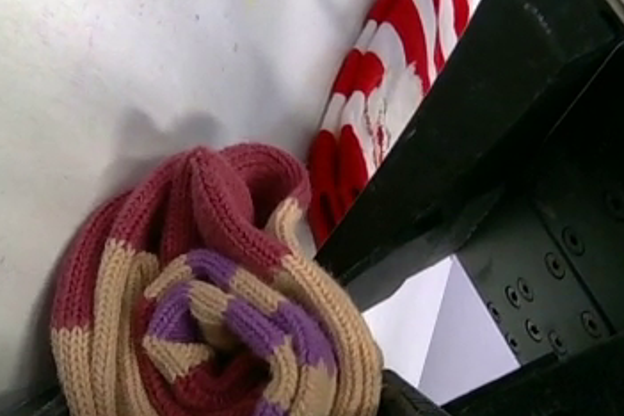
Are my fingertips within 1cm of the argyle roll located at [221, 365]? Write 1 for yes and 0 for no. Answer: 0
